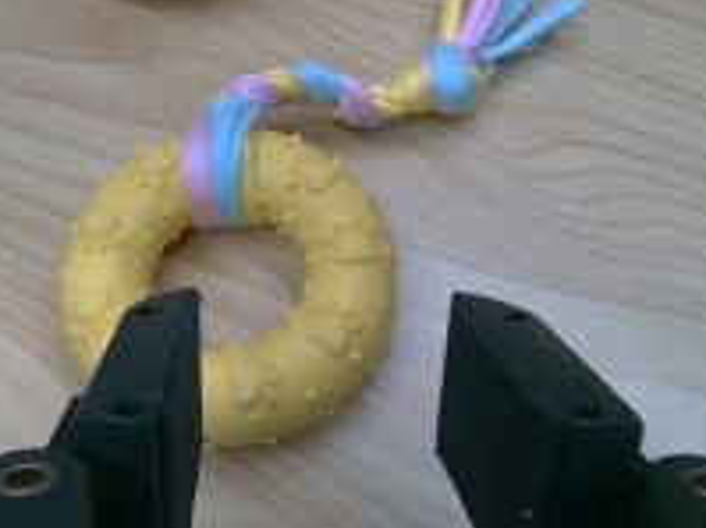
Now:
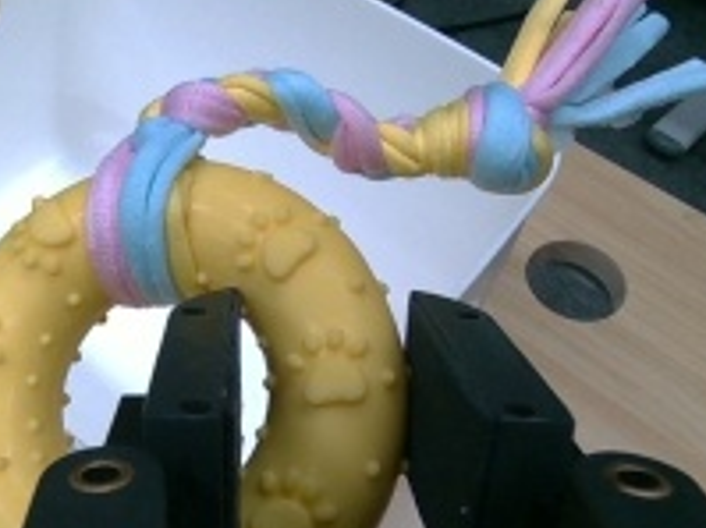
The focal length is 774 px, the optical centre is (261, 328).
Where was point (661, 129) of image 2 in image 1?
out of view
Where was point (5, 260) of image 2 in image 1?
moved
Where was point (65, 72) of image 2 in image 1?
out of view
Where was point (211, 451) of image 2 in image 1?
on the gripper
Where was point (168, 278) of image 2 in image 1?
moved
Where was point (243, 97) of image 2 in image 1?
moved
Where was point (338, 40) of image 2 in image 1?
out of view
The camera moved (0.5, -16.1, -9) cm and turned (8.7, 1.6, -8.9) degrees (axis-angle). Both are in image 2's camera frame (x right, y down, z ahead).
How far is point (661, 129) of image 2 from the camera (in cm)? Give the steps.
Same point in image 1: out of view, so can't triangulate
Estimated depth ≈ 125.3 cm
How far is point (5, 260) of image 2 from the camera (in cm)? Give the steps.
Same point in image 1: it moved, so can't triangulate
Estimated depth ≈ 11.0 cm
